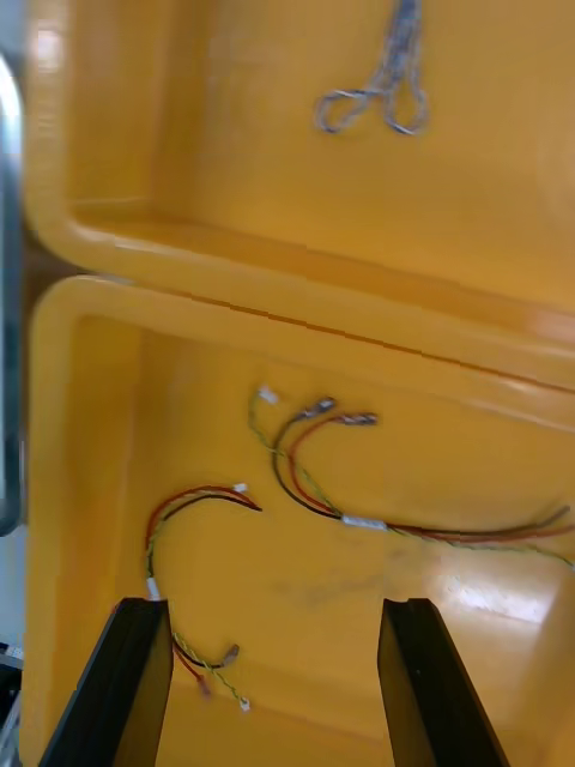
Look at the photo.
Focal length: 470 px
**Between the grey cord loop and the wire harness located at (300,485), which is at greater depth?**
wire harness

